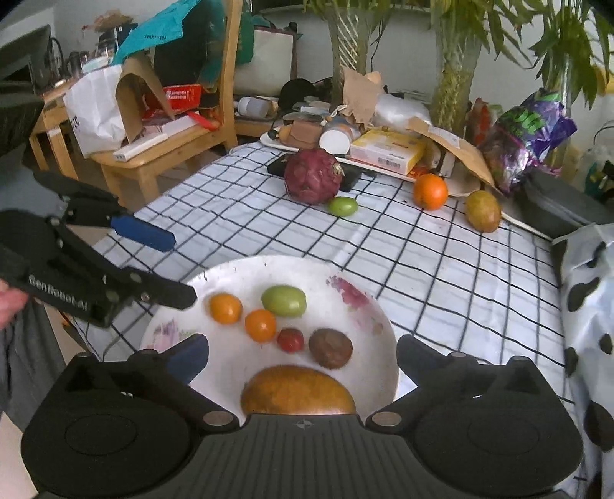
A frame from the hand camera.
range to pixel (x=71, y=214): 6 in.
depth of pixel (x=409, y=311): 10 in.
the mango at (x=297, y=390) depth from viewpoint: 7 in.
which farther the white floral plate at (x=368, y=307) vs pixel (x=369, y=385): The white floral plate at (x=368, y=307).
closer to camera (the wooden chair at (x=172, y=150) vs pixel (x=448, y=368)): Pixel (x=448, y=368).
